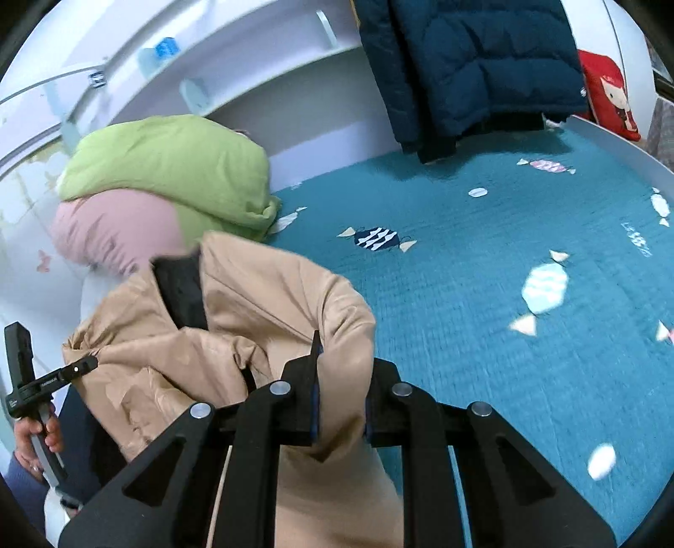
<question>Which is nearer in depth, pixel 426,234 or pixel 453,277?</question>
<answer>pixel 453,277</answer>
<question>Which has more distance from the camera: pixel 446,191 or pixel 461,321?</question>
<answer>pixel 446,191</answer>
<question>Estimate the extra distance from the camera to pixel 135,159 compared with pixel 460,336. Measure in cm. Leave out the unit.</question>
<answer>11</answer>
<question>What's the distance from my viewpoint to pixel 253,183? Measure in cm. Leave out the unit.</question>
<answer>59</answer>
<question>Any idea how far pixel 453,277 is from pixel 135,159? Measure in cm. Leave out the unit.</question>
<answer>72</answer>
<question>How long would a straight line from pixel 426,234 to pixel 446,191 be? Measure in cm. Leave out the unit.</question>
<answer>16</answer>
